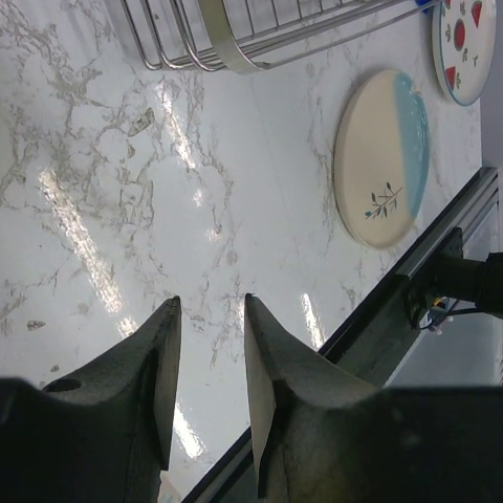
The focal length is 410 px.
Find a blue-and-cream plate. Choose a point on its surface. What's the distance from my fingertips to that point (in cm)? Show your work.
Where the fingertips would meet: at (210, 304), depth ~ 14.9 cm
Blue-and-cream plate: at (380, 165), depth ~ 48.7 cm
Ahead = object depth - fingertip depth = 48.7 - 14.9 = 33.8 cm
Right of the fingertips ~ 19.8 cm
Down from the fingertips ~ -12.3 cm
Total distance = sqrt(ahead**2 + right**2 + down**2) = sqrt(33.8**2 + 19.8**2 + (-12.3)**2) = 41.1 cm
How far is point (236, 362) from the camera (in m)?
0.376
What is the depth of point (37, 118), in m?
0.236
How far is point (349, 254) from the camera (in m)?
0.476
